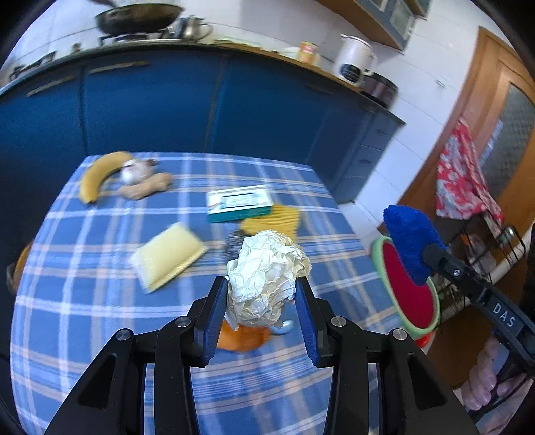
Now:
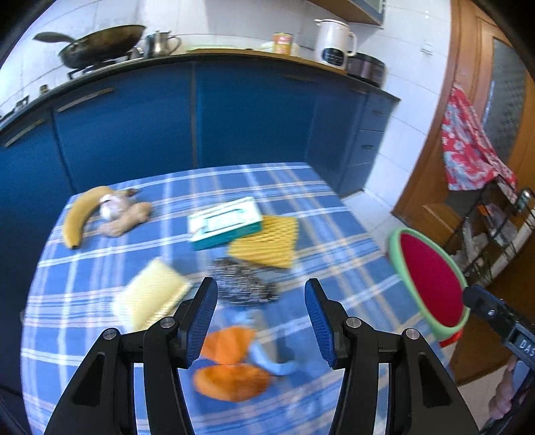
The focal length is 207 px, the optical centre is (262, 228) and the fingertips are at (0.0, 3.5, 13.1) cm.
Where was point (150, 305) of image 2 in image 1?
[169, 263]
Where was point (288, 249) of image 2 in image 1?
[290, 233]
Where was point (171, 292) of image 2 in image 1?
[189, 254]
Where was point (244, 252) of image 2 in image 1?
[254, 229]
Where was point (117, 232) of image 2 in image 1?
[137, 196]
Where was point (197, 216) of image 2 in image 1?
[216, 193]
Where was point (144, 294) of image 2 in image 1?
[163, 253]
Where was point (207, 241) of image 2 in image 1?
[221, 216]
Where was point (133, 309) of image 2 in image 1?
[151, 264]
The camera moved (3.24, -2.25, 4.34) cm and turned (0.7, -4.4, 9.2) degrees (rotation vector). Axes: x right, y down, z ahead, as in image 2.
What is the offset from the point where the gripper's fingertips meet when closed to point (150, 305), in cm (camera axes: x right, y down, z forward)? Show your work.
Same point in image 1: (169, 263)
Lens distortion: too large to triangulate
Depth by eye ≈ 17.1 cm
Right of the camera ≈ -11.0 cm
Down from the camera ≈ 7.6 cm
Offset = (right, down, depth) − fingertips = (-11.0, 7.6, 17.1) − (0.0, 3.5, 13.1) = (-11.0, 4.1, 4.0) cm
If I closed now, would that point be between the fingertips? no
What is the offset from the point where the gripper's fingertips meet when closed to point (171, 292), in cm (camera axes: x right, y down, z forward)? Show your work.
Same point in image 1: (189, 254)
Lens distortion: too large to triangulate
Depth by eye ≈ 19.0 cm
Right of the camera ≈ -9.3 cm
Down from the camera ≈ 6.6 cm
Offset = (right, down, depth) − fingertips = (-9.3, 6.6, 19.0) − (0.0, 3.5, 13.1) = (-9.3, 3.1, 5.9) cm
If I closed now, would that point be between the fingertips? no
